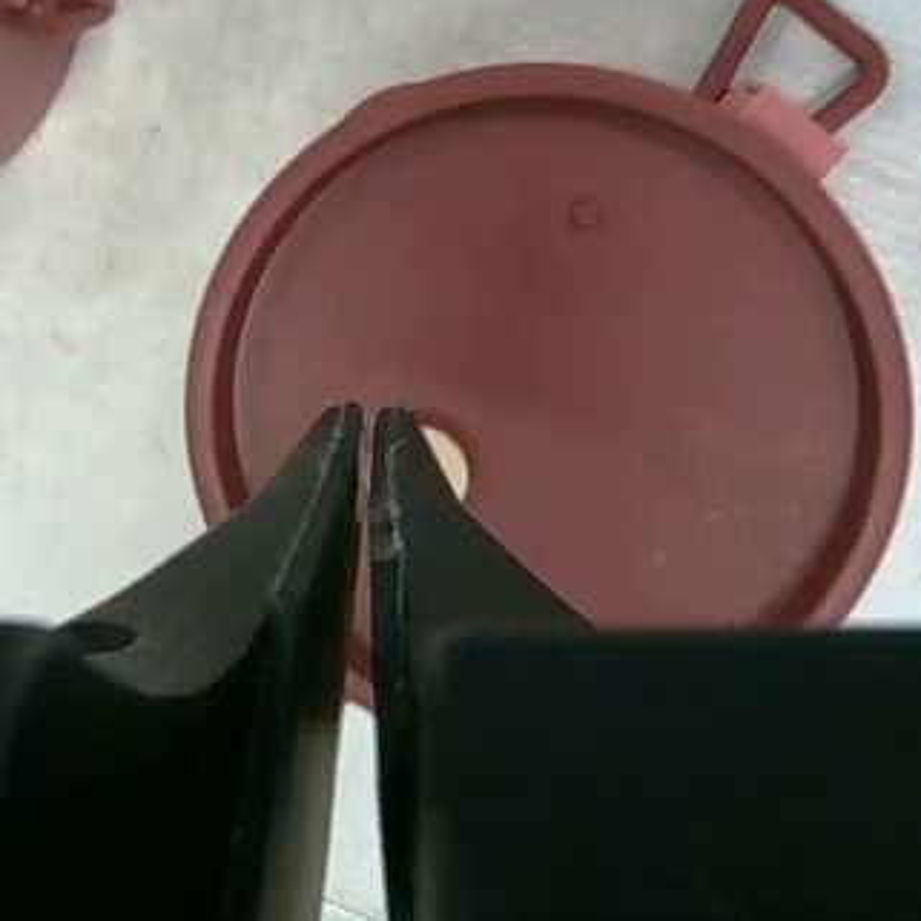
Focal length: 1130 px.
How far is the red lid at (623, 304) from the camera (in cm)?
22.2
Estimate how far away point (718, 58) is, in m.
0.27
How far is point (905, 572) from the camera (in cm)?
29.1
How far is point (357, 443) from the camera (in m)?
0.13
